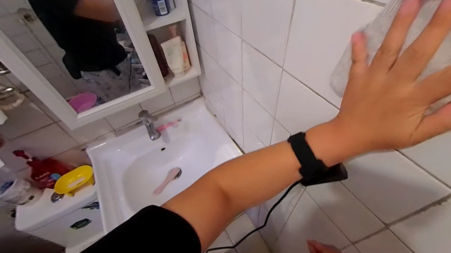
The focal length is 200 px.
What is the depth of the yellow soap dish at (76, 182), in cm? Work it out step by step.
Endpoints: (54, 191), (93, 169)
Physical size ≈ 20.0 cm
Size in pixels = √((93 − 54)² + (191 − 169)²) = 45 px
Distance = focal length × physical size / size in pixels = 200 × 20.0 / 45 = 88.9 cm
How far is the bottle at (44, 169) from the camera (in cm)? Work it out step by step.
Endpoints: (13, 151), (67, 172)
Physical size ≈ 24.8 cm
Size in pixels = √((67 − 13)² + (172 − 151)²) = 58 px
Distance = focal length × physical size / size in pixels = 200 × 24.8 / 58 = 85.5 cm
